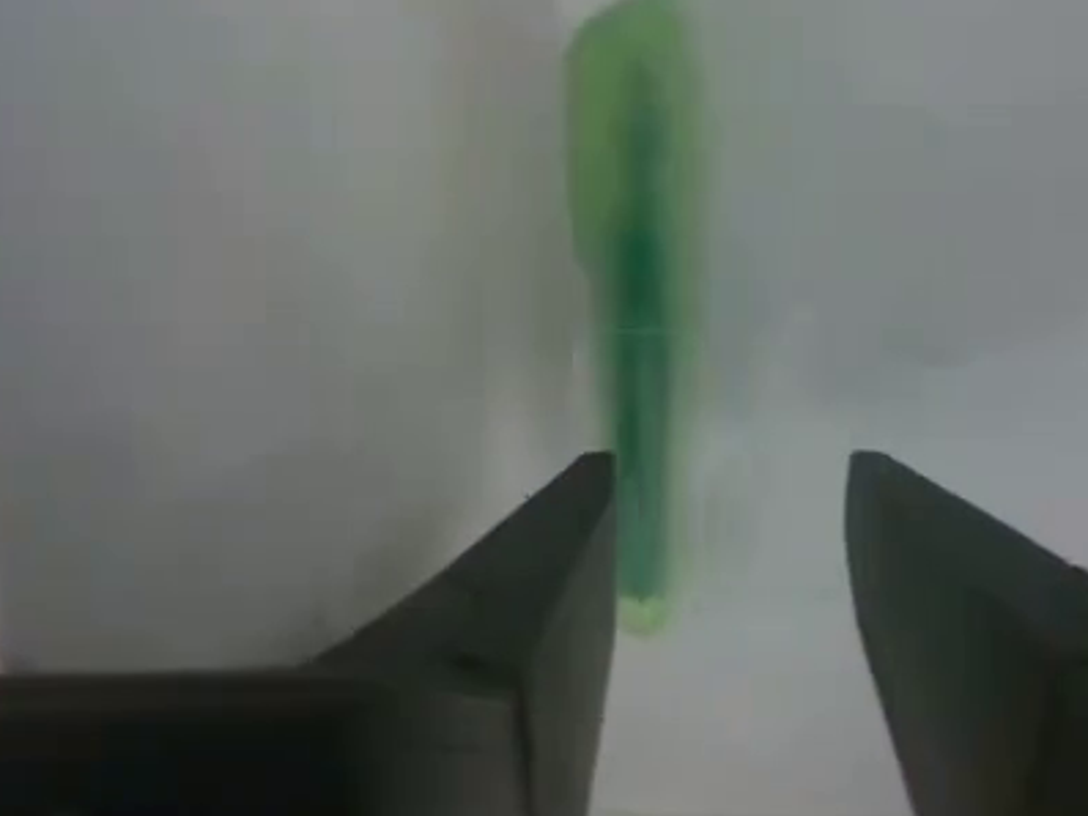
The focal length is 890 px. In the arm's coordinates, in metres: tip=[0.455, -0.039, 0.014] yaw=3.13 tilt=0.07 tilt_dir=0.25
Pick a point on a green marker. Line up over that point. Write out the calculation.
Green marker: pixel (637, 291)
Spot straight below the gripper: (736, 423)
Offset right in the image: about -0.014 m
Offset up in the image: about 0.020 m
Image right, in the arm's axes = (cos(yaw), sin(yaw)) = (cos(3.13), sin(3.13)) = (-1.000, 0.012)
Image up, in the arm's axes = (-sin(yaw), cos(yaw)) = (-0.012, -1.000)
Move = offset right * image right + offset up * image up = -0.014 * (-1.000, 0.012) + 0.020 * (-0.012, -1.000) = (0.014, -0.020) m
New position = tip + move = (0.455, -0.039) + (0.014, -0.020) = (0.469, -0.059) m
Length of the move = sqrt(0.014^2 + (-0.020)^2) = 0.024 m
Lined up before the move (within 0.02 m)? 0.024 >= 0.02, so no
